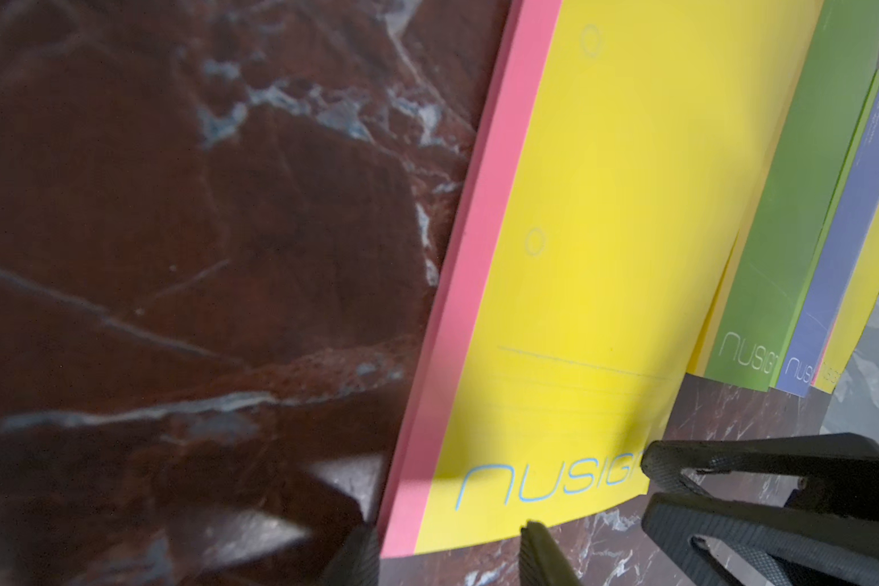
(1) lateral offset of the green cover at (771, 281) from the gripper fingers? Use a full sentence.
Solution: The off-center distance of the green cover at (771, 281) from the gripper centerline is 18.4 centimetres to the right.
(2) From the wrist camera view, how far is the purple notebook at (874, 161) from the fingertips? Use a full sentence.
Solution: The separation between the fingertips and the purple notebook measures 42.6 centimetres.
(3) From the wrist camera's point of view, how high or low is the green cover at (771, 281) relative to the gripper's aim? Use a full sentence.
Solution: According to the wrist camera, the green cover at (771, 281) sits relative to the claw's center line at 1.1 centimetres up.
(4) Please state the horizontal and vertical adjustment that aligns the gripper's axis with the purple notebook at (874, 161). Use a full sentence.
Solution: The alignment correction needed for the purple notebook at (874, 161) in the gripper's frame is 33.3 centimetres to the right and 6.2 centimetres up.
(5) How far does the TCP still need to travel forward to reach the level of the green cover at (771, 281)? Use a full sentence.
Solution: Measured along the approach axis, the fingertips are short of the green cover at (771, 281) by 14.2 centimetres.
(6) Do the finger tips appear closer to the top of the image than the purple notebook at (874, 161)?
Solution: No.
